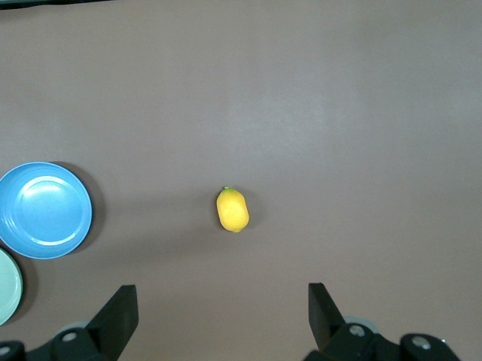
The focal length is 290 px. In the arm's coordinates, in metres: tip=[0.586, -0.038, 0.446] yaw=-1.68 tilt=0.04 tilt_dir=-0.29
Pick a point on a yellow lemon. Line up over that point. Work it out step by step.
Yellow lemon: at (233, 209)
Going straight down, the gripper lands at: (233, 197)
Offset right in the picture ≈ -0.001 m
Offset up in the picture ≈ -0.020 m
Picture right, in the arm's axes = (cos(yaw), sin(yaw)) = (cos(-1.68), sin(-1.68)) = (-0.109, -0.994)
Picture up, in the arm's axes = (-sin(yaw), cos(yaw)) = (0.994, -0.109)
Move = offset right × picture right + offset up × picture up = -0.001 × (-0.109, -0.994) + (-0.020) × (0.994, -0.109) = (-0.020, 0.003) m
New position = tip + move = (0.586, -0.038) + (-0.020, 0.003) = (0.566, -0.035) m
Length of the move = √((-0.020)² + 0.003²) = 0.02022 m
Lined up already (within 0.02 m)? 0.02022 ≥ 0.02, so no
